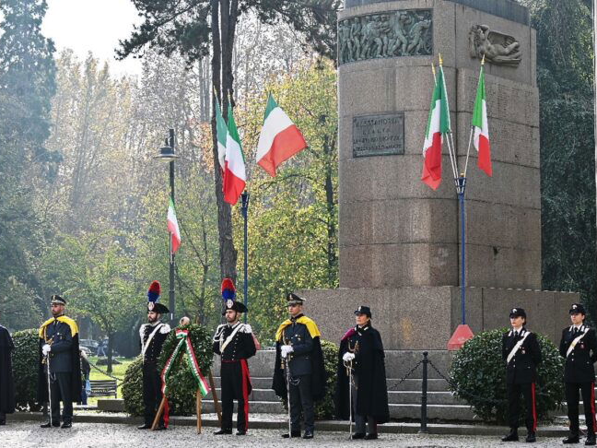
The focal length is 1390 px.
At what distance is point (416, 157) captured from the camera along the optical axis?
21446mm

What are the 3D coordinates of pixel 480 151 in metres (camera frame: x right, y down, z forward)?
(2.70, -1.07, 20.58)

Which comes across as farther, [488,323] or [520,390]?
[488,323]

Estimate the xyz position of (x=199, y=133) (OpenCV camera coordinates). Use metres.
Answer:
(-4.42, -4.05, 61.86)

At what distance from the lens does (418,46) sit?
2167 centimetres

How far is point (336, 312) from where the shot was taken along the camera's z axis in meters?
21.5

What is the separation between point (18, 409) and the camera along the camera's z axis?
69.9ft

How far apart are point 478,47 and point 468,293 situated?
13.5 ft

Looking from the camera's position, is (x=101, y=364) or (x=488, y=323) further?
(x=101, y=364)

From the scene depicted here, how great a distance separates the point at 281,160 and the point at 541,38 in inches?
669

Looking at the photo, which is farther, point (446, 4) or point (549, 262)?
point (549, 262)

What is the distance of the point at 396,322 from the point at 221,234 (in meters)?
15.5

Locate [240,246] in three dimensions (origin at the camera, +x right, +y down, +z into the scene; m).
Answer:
(-1.84, 0.72, 44.30)

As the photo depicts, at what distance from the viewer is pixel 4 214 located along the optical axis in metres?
59.4

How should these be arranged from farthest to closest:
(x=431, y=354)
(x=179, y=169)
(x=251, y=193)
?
(x=179, y=169) > (x=251, y=193) > (x=431, y=354)

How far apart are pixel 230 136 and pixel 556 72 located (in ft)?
53.8

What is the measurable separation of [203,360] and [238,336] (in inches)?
34.3

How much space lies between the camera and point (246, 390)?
1843 cm

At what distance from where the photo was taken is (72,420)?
2058 centimetres

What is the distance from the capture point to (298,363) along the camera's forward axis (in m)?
18.0

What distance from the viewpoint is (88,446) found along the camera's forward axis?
16411 mm

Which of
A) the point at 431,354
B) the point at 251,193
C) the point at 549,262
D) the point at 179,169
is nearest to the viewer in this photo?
the point at 431,354

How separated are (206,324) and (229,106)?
26836mm
